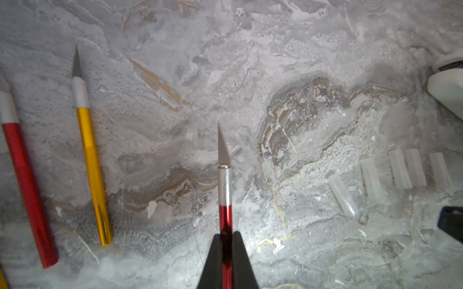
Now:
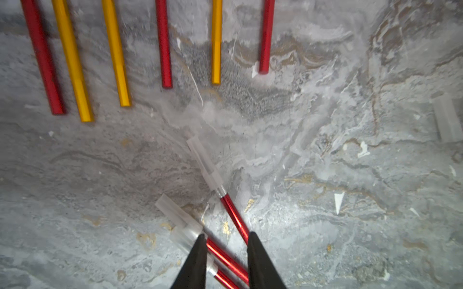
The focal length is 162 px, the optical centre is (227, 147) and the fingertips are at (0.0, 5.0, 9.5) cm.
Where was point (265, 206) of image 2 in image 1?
out of view
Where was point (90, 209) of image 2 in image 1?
out of view
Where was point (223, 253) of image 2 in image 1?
out of view
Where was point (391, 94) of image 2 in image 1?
[290, 186]
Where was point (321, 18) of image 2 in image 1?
[207, 143]
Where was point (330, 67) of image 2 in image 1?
[226, 183]
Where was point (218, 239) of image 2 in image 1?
out of view
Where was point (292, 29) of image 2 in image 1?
[181, 161]
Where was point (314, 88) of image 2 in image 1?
[215, 207]
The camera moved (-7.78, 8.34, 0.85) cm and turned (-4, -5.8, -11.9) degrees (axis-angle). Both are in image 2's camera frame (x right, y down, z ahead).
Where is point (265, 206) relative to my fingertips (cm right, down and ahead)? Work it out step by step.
Match in image 1: out of view, so can't triangulate
Depth ≈ 13.9 cm
Right of the camera ≈ 3.2 cm
Down from the camera ≈ 4.8 cm
Offset = (right, down, depth) − fingertips = (3.2, 4.8, 13.9) − (0.0, 5.0, 9.5) = (3.2, -0.2, 4.4) cm
Between the fingers? no
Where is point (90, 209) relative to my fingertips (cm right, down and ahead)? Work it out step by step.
Match in image 1: out of view, so can't triangulate
Depth ≈ 12.3 cm
Right of the camera ≈ -10.4 cm
Down from the camera ≈ 4.4 cm
Offset = (right, down, depth) − fingertips = (-10.4, 4.4, 12.3) − (0.0, 5.0, 9.5) = (-10.4, -0.6, 2.8) cm
Between the fingers? no
